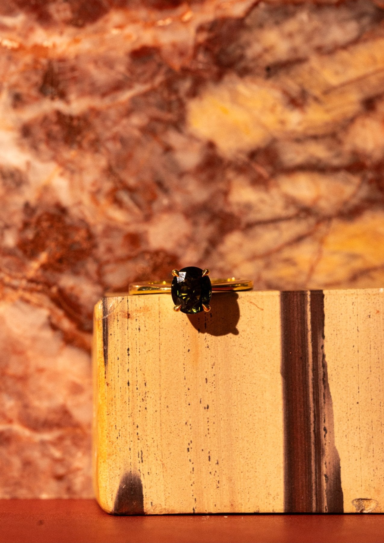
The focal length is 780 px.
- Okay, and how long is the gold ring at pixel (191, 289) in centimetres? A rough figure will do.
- 2 centimetres
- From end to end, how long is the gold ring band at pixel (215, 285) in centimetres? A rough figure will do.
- 2 centimetres
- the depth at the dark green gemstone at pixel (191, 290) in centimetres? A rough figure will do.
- 12 centimetres
